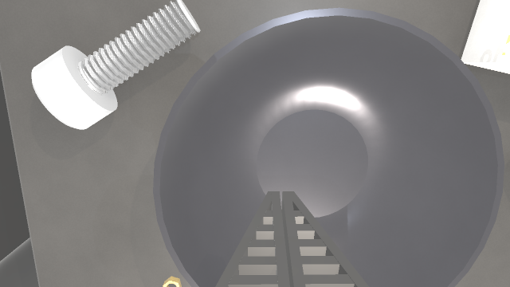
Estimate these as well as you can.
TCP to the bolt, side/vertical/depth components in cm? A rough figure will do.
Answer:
left 9 cm, up 2 cm, forward 7 cm
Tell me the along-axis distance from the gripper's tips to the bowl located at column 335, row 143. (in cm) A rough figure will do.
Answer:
around 8 cm
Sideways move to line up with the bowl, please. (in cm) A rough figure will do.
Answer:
right 4 cm
